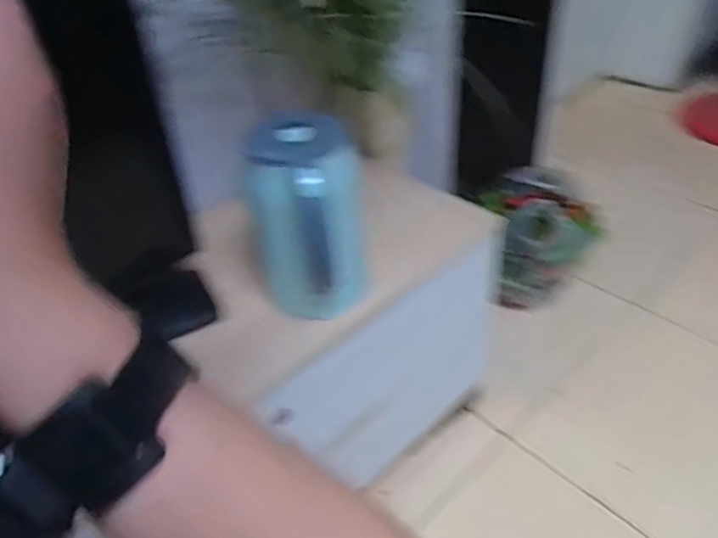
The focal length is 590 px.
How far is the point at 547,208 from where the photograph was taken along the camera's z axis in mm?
1360

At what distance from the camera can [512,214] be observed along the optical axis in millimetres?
1357

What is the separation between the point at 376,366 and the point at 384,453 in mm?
216

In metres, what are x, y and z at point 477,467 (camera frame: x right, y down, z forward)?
(0.235, 0.395, 1.165)

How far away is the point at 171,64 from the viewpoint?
0.78 meters

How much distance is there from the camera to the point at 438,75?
115.8 cm

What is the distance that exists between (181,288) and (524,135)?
121.8cm

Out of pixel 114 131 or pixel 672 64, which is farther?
pixel 672 64

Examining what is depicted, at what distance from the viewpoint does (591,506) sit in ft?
3.64

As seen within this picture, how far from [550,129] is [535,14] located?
349 millimetres

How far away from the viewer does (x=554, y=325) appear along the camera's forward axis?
1.42 metres

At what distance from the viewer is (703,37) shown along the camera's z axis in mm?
2245

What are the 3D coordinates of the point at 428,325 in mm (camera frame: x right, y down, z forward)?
(107, 87, 905)

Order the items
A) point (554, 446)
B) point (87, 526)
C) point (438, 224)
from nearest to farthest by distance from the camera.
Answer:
point (87, 526) < point (438, 224) < point (554, 446)

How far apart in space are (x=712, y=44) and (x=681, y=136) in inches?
17.06

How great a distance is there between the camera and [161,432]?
191mm

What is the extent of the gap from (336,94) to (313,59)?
0.10 meters

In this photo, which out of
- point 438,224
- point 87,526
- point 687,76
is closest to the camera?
point 87,526

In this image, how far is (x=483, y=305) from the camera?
3.291 ft

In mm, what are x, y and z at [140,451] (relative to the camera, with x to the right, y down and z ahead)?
(-70, 59, 188)

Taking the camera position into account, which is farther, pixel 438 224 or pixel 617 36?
pixel 617 36

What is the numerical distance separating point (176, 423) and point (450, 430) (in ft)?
3.53

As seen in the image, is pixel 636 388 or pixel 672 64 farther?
pixel 672 64
